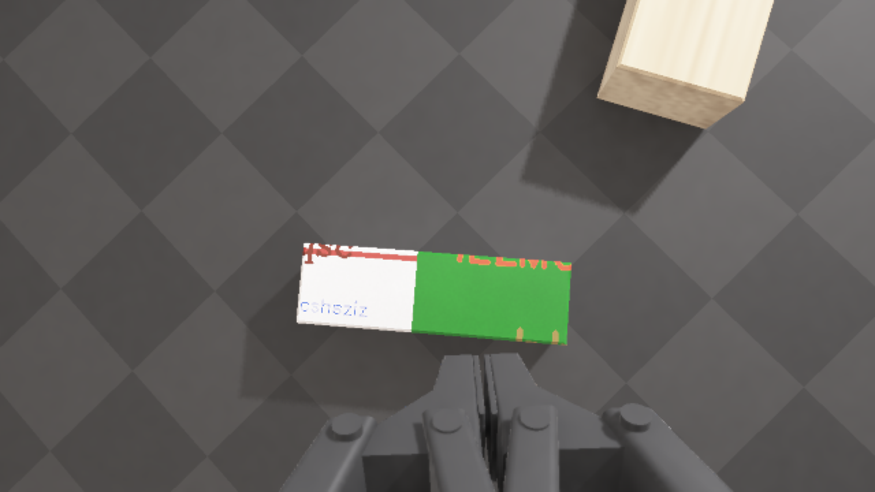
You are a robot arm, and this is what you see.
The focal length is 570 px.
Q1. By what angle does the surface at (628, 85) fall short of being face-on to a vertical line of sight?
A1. 90 degrees

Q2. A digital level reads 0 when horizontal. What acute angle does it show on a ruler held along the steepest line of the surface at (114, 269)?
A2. 0 degrees

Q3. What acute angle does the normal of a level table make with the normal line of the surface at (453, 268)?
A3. 0 degrees

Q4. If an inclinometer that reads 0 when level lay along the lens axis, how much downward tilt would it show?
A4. 84 degrees

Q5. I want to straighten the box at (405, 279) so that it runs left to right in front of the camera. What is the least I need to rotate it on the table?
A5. 4 degrees

